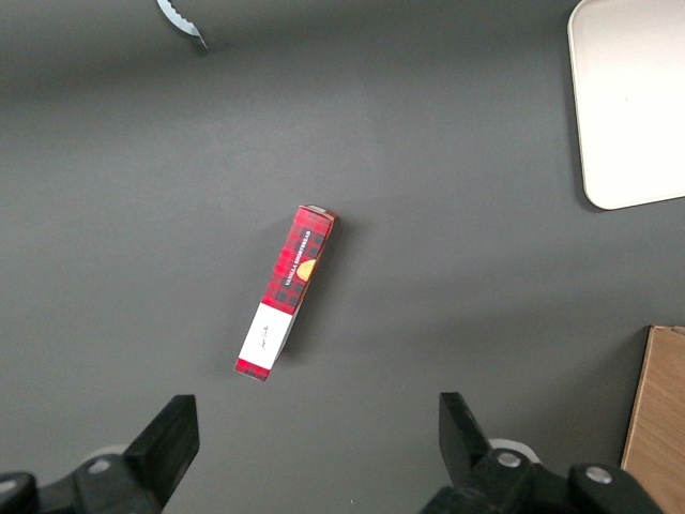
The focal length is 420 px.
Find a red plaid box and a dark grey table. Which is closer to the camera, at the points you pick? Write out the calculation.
Red plaid box: at (285, 295), depth ≈ 47.7 cm
Dark grey table: at (450, 193), depth ≈ 53.8 cm
Comparison: 47.7 < 53.8
Closer: red plaid box
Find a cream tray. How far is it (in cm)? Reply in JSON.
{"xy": [632, 106], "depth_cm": 51.9}
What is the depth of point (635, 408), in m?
0.572
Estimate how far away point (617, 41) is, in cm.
50.7
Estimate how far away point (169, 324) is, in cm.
57.6
